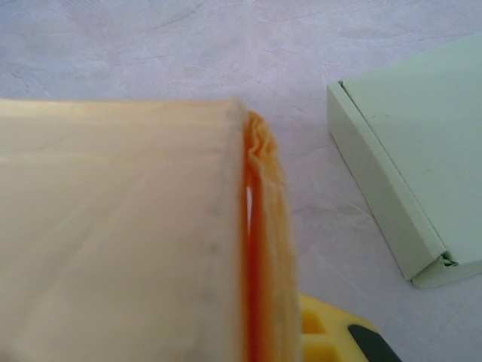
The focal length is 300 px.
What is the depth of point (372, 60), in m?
0.213
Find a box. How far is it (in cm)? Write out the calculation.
Location: (405, 118)
Edge pixels: (404, 59), (404, 276)
Size in pixels = 276 - 59 = 217 px
Real size: about 10.8 cm
Distance from the camera = focal length * real size / size in pixels = 300 * 10.8 / 217 = 14.9 cm
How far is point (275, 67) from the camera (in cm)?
23.4
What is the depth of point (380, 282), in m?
0.143
